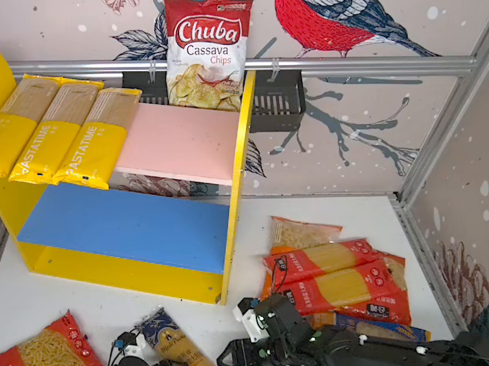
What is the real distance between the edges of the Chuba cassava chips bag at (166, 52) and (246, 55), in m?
0.170
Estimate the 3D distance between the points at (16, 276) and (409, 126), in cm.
109.9
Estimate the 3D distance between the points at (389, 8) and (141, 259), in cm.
75.5
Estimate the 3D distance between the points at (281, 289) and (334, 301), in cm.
12.0
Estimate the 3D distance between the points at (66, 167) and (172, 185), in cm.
59.8
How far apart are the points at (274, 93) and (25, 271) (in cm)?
76.4
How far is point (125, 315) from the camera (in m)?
0.979
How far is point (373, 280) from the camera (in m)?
0.973
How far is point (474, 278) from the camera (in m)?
0.977
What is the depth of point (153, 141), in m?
0.769
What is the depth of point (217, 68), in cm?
87.9
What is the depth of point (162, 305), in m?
0.998
